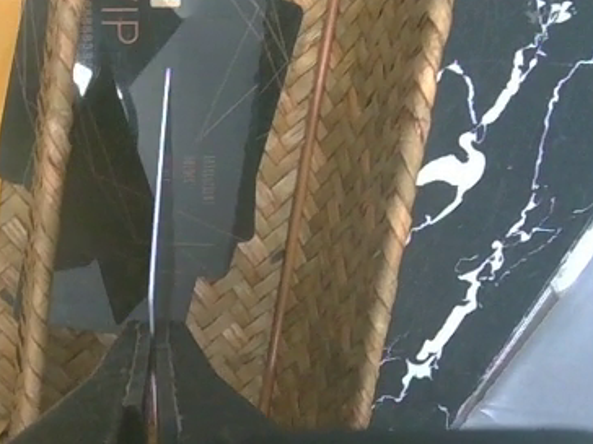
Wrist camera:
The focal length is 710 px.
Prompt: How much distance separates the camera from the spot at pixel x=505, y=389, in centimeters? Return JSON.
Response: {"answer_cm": 32.7}

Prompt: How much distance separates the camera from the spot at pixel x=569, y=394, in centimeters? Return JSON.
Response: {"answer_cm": 29.8}

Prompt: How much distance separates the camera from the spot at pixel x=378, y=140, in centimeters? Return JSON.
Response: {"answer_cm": 19.2}

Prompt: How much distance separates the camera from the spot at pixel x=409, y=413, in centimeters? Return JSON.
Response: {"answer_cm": 26.8}

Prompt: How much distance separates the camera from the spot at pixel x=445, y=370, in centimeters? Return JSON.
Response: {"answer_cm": 26.9}

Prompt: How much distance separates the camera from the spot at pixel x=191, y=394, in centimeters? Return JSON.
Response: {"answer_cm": 9.6}

